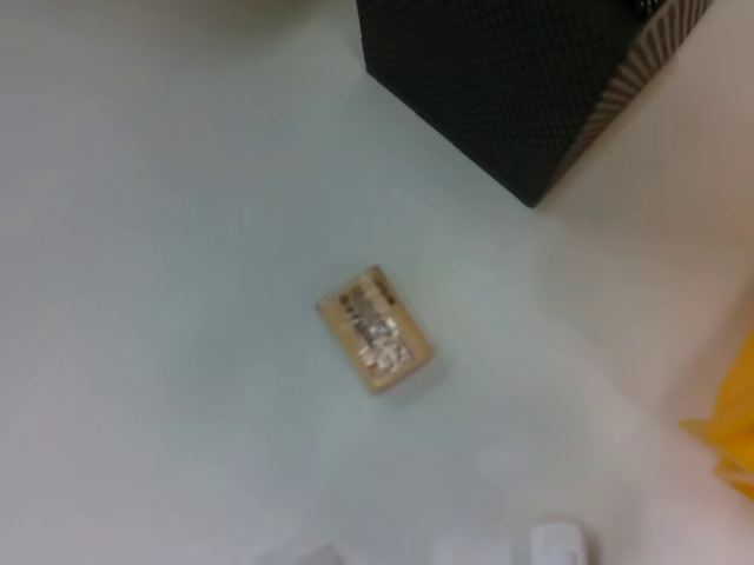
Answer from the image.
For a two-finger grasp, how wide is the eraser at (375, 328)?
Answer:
2.1 centimetres.
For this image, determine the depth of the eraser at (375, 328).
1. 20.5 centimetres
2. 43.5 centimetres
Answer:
1.
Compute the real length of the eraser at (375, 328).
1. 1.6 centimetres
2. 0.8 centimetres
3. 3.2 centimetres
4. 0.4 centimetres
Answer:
3.
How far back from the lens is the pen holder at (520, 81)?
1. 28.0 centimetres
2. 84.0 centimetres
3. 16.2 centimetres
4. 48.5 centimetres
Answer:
3.
